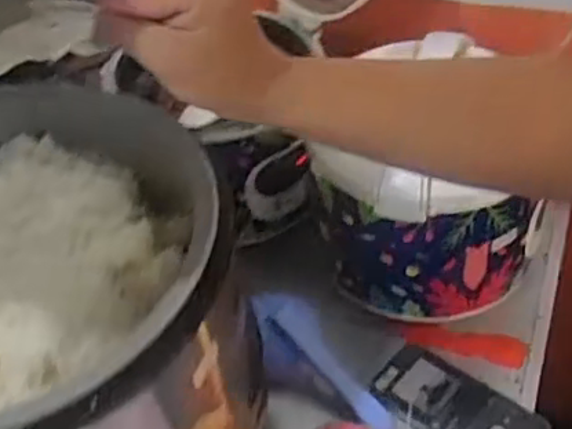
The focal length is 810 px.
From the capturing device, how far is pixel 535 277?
88.3 centimetres

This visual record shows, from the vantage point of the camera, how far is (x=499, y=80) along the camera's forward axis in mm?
488

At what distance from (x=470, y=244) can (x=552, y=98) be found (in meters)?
0.32

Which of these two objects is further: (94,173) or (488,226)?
(488,226)

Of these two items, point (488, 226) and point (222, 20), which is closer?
point (222, 20)

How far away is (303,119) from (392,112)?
0.06 m

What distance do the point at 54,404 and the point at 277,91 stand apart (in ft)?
0.75

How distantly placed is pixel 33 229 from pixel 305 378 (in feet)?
1.12

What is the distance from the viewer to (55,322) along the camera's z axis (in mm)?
581

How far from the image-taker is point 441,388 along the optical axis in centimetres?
82.1

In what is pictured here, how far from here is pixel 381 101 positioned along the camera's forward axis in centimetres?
49.1

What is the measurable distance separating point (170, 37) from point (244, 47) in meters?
0.04

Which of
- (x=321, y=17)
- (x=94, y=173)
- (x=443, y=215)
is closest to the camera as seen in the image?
(x=94, y=173)

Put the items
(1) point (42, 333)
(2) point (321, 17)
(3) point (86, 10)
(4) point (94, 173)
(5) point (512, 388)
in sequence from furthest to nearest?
1. (2) point (321, 17)
2. (5) point (512, 388)
3. (4) point (94, 173)
4. (1) point (42, 333)
5. (3) point (86, 10)

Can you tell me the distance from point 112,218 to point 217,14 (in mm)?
242

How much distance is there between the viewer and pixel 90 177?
671mm

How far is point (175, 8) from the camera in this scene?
0.44 metres

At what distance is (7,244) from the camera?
2.096ft

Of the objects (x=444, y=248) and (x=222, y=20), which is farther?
(x=444, y=248)

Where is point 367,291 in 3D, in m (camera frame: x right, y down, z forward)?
(0.089, 0.083, 0.879)

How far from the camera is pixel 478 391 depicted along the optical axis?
821mm

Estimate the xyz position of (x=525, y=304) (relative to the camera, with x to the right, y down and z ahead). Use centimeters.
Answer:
(26.0, 9.7, 87.6)

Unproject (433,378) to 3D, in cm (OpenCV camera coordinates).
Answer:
(15.1, 16.7, 82.9)
